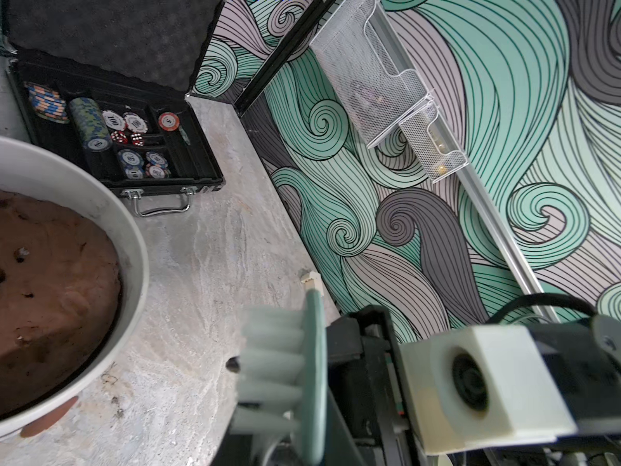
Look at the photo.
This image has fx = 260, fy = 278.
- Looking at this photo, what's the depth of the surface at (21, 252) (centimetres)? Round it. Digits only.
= 21
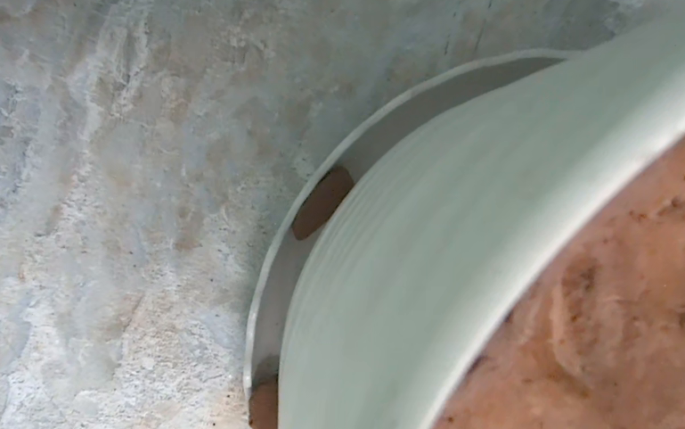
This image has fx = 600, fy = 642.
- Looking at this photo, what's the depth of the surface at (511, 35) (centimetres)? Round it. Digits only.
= 24
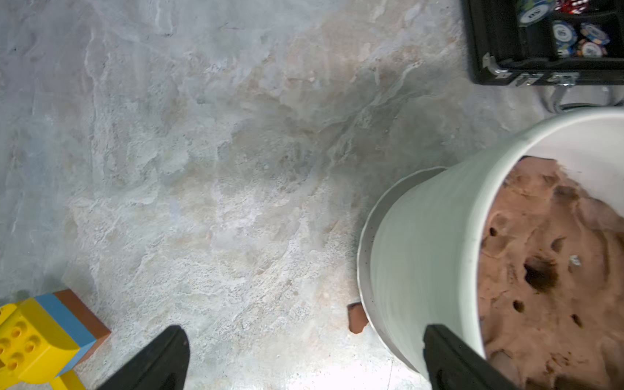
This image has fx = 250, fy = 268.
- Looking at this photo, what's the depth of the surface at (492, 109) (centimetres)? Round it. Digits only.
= 33
